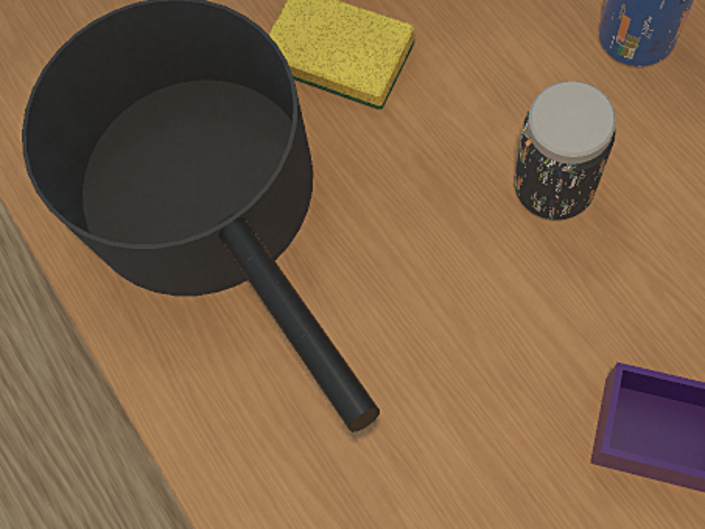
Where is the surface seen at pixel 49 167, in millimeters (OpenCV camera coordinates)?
(-228, -73, 728)

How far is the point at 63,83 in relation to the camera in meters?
0.734

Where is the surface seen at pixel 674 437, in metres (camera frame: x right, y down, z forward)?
(0.225, 0.121, 0.695)

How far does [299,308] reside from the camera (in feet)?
2.025

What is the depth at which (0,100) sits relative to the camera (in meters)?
0.839

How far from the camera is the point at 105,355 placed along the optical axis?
29.66 inches

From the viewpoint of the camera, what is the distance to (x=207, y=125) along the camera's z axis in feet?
2.653

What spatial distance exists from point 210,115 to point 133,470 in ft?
2.738

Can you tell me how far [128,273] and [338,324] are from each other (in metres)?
0.163

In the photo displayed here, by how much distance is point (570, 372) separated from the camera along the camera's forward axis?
0.719 meters

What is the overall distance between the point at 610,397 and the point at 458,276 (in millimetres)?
151

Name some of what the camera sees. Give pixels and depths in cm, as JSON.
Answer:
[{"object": "bin", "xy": [676, 430], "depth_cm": 69.7}, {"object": "sponge", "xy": [343, 47], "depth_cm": 79.8}]

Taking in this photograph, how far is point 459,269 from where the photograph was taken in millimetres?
753

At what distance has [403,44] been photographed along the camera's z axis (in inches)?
31.29
